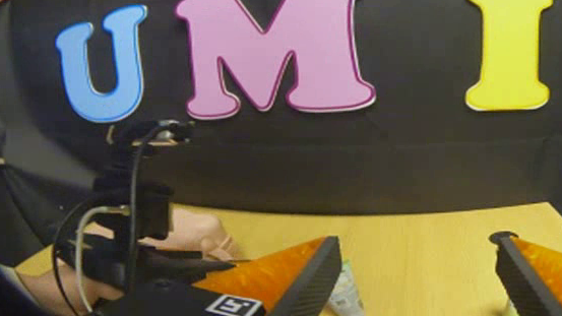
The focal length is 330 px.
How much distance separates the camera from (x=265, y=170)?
676 millimetres

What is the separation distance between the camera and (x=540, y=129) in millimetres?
481

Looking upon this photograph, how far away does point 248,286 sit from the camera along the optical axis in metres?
0.112

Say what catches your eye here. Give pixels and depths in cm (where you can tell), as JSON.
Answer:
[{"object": "green tube", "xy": [509, 310]}, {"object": "pale tube", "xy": [345, 296], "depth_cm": 36.6}]

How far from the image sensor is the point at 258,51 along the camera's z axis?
1.860 feet

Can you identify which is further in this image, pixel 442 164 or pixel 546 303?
pixel 442 164

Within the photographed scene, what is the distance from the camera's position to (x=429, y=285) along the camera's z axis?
0.435 metres

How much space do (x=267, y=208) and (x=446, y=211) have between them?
394mm

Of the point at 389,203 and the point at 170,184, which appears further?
the point at 170,184

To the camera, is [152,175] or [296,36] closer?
[296,36]

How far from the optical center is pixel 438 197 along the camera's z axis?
605 millimetres

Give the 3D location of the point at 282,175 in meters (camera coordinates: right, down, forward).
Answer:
(0.001, 0.040, 0.672)

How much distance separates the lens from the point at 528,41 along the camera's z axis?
1.387ft

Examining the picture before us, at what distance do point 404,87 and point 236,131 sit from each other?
34.0 cm

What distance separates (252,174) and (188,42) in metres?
0.330

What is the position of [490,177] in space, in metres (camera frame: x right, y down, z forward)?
(0.413, 0.055, 0.554)

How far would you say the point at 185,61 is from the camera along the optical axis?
2.048ft

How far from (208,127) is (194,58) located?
6.18 inches
